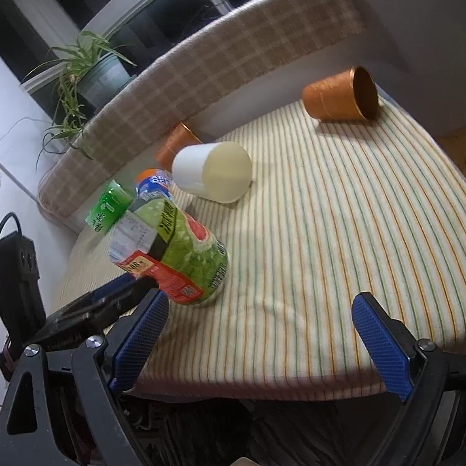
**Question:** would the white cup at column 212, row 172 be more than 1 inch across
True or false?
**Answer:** True.

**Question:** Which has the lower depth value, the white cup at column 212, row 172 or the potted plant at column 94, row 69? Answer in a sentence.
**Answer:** Weighing the white cup at column 212, row 172 against the potted plant at column 94, row 69 for camera distance, the nearer is the white cup.

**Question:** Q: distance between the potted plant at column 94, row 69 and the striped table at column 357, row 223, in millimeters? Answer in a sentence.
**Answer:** A straight line from the potted plant at column 94, row 69 to the striped table at column 357, row 223 would be 668 millimeters long.

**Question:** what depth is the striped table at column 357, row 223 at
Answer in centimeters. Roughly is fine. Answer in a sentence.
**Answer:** Looking through the camera, the striped table at column 357, row 223 is about 21 centimeters away.

